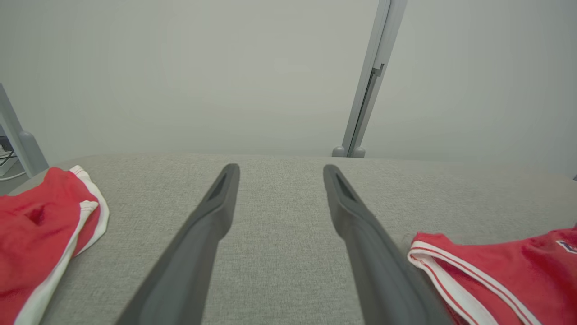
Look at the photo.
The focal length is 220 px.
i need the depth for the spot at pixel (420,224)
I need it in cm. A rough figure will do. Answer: 27 cm
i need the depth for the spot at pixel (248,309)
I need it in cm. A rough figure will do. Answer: 17 cm
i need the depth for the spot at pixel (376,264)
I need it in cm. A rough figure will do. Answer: 6 cm
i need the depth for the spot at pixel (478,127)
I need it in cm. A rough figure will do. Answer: 71 cm
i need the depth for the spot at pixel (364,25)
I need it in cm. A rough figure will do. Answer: 53 cm
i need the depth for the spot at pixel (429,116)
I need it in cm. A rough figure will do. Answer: 68 cm
